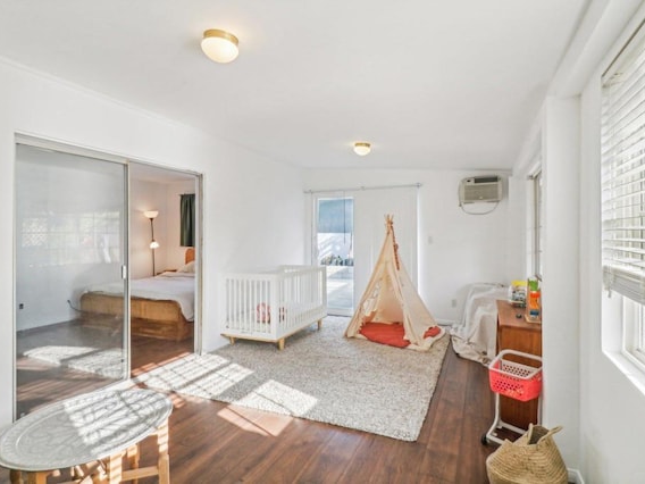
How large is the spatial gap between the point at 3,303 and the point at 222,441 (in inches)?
64.4

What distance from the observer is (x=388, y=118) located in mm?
3123

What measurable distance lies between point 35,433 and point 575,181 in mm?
2893

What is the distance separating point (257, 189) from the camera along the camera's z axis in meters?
4.96

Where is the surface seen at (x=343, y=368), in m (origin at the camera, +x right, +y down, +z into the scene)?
(0.21, 1.23, 3.57)

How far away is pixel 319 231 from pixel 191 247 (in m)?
2.51

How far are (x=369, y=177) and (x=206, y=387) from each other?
12.8 ft

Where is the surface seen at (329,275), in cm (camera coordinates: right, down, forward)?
(13, 55, 610)

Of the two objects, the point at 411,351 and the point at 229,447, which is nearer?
the point at 229,447

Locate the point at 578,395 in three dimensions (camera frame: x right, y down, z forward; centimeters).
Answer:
(140, 84, 199)

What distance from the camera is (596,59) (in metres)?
1.61

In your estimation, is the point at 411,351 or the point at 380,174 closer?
the point at 411,351

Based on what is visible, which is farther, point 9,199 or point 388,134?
point 388,134

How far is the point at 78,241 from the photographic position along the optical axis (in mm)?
2922

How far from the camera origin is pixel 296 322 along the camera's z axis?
178 inches

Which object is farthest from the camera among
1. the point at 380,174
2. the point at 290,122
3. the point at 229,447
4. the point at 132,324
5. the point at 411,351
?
the point at 380,174

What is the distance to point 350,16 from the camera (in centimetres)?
171

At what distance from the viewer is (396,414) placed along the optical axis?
267 centimetres

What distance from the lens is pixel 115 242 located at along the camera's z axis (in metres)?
3.19

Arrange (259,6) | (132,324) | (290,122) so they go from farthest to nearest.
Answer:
(132,324) → (290,122) → (259,6)

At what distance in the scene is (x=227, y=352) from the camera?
13.4 feet

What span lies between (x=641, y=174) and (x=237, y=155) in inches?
156

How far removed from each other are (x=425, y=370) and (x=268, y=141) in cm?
297
